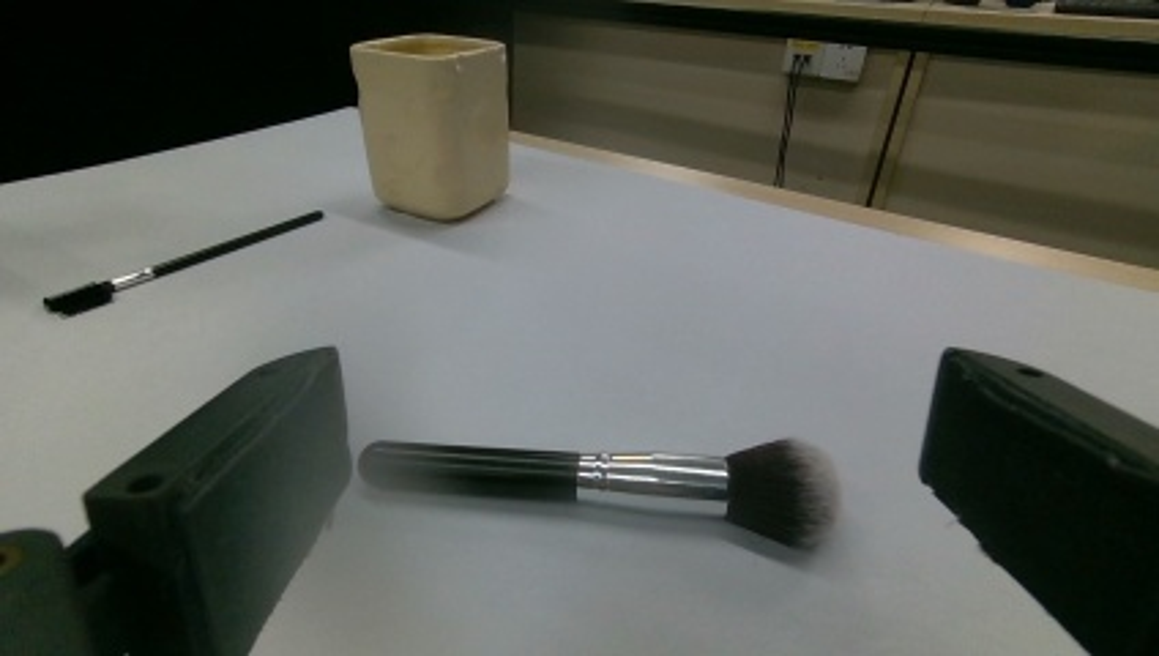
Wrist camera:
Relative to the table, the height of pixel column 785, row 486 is 21mm.
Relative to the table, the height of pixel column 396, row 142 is 55mm.
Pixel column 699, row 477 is 15mm above the table.
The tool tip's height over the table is 99mm.
